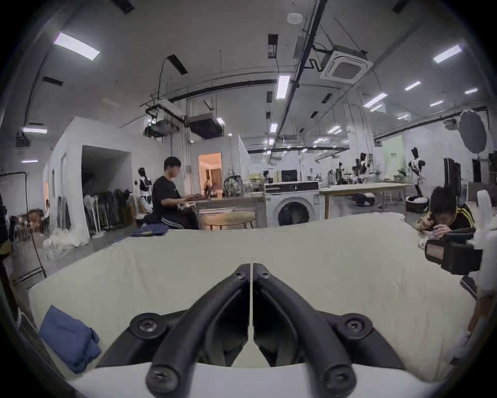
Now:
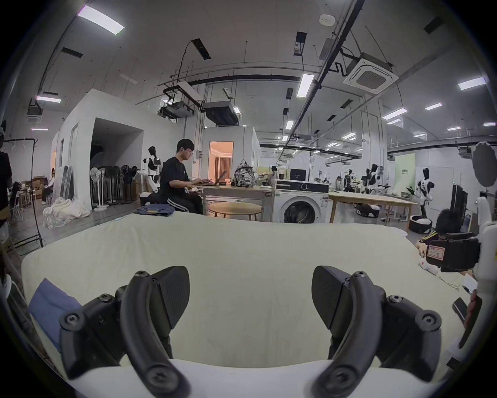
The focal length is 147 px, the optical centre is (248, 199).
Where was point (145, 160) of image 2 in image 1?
[136, 182]
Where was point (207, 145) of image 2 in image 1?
[196, 159]
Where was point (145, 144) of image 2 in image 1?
[134, 166]
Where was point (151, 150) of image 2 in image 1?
[140, 171]
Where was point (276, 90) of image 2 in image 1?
[255, 95]
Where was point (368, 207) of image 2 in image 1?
[363, 197]
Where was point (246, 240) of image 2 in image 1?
[240, 249]
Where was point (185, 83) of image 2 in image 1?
[166, 100]
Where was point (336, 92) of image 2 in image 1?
[315, 88]
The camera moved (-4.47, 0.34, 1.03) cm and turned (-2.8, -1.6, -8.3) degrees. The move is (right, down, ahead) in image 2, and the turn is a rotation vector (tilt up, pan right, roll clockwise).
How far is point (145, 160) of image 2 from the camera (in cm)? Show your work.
In image 1: (136, 182)
Lens distortion: too large to triangulate
Depth ~ 299.1 cm
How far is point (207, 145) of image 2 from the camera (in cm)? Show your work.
In image 1: (196, 159)
Lens distortion: small
With the camera's turn undone = (196, 159) rotated by (2.8, 1.6, 8.3) degrees = (207, 145)
Shift in x = 207 - 207 = 0 px, too small to triangulate
Depth ~ 638.1 cm
